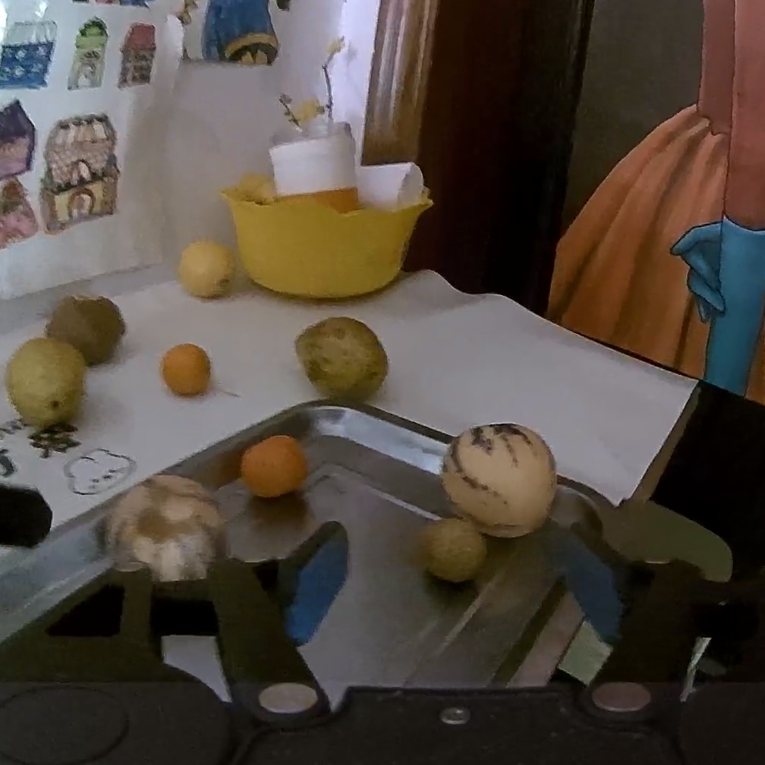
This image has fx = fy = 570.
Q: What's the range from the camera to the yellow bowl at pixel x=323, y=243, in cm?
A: The camera is 47.1 centimetres from the yellow bowl at pixel x=323, y=243.
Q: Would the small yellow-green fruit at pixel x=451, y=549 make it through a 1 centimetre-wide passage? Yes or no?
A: No.
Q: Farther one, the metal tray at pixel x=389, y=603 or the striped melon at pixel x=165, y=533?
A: The farther one is the metal tray.
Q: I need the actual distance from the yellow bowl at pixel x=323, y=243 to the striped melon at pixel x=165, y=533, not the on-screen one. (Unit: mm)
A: Around 336 millimetres.
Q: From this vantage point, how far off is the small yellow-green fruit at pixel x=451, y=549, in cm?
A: 22.7 centimetres or so.
